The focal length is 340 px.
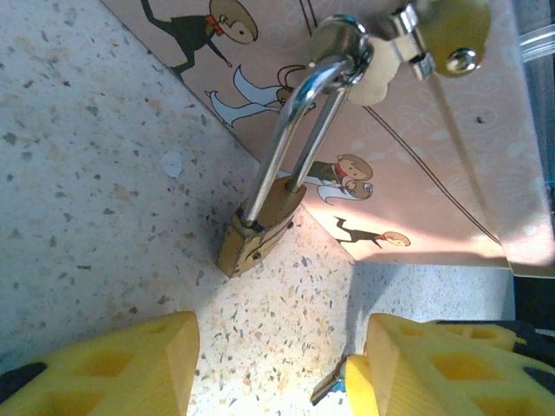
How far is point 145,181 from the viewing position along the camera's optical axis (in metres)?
0.097

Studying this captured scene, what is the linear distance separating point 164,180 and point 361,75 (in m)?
0.063

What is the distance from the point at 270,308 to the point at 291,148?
2.43 inches

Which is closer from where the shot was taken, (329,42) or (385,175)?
(329,42)

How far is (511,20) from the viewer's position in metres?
0.060

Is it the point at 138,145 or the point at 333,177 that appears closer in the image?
the point at 138,145

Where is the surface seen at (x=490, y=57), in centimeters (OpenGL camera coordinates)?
(4.1, 2.9, -6.5)

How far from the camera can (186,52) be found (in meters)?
0.094

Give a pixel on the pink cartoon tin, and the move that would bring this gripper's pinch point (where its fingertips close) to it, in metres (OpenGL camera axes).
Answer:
[416,173], offset (0.041, 0.044, -0.009)

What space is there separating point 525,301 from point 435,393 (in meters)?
0.721

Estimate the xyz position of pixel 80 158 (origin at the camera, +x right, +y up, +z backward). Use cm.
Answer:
(-5.0, 1.2, -8.4)

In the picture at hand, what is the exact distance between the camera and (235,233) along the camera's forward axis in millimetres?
94

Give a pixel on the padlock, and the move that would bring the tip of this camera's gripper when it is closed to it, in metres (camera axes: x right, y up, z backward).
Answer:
(258, 232), offset (-0.006, 0.027, -0.001)

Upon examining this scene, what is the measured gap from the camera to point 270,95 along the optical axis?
0.317 ft

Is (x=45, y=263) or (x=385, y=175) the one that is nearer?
(x=45, y=263)

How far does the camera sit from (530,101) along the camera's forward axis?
71 millimetres

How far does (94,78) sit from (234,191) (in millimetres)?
55

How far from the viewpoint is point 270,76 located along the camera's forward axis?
0.296ft

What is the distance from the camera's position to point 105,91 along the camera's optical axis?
90 mm
